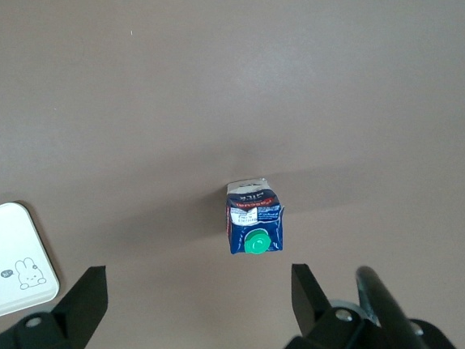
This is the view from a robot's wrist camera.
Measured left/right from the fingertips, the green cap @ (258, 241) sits 6.3 cm right.
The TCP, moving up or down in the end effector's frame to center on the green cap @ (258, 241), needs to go 7.6 cm down.
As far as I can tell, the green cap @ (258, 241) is 39.9 cm from the camera.
